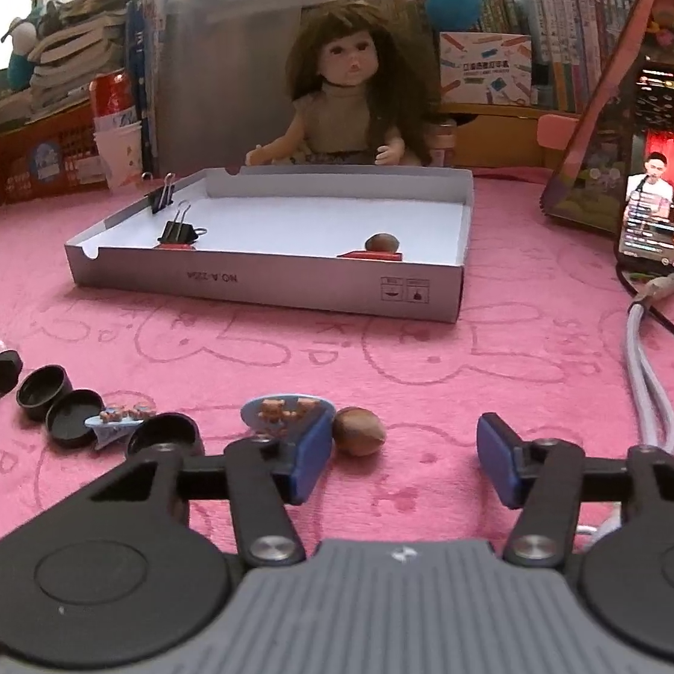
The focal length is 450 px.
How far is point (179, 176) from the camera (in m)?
0.573
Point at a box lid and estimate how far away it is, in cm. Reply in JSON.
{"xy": [267, 282], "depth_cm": 25.4}
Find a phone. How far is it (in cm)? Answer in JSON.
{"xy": [673, 168], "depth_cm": 28.2}
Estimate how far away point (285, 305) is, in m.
0.260
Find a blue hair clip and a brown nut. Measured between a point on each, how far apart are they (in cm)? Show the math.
Blue hair clip: at (282, 409), depth ~ 14.3 cm
Brown nut: at (358, 439), depth ~ 16.1 cm
Gap in the image plane ~ 2.8 cm
Depth gap = 16.1 - 14.3 = 1.8 cm
Total distance = sqrt(gap in the image plane**2 + depth gap**2) = sqrt(2.8**2 + 1.8**2) = 3.3 cm
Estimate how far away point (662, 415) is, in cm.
17.5
